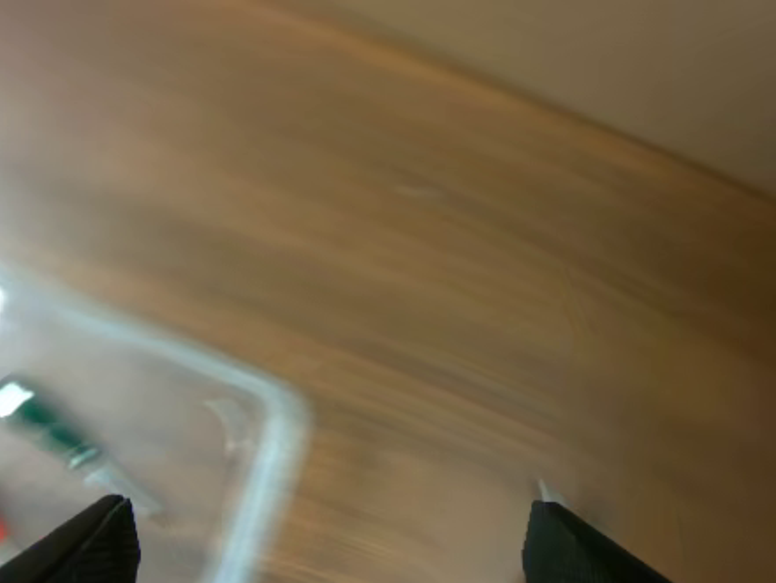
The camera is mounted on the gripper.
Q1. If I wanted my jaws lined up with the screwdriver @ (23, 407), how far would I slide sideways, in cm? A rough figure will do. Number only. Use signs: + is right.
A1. -19

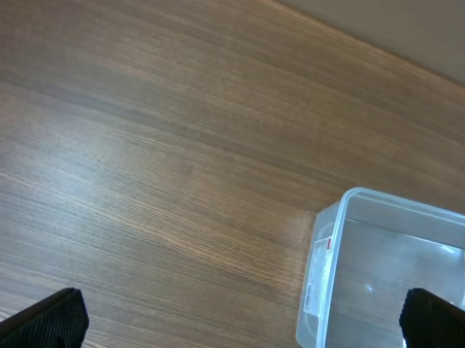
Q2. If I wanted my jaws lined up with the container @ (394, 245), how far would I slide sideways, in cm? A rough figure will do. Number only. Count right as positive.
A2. +19

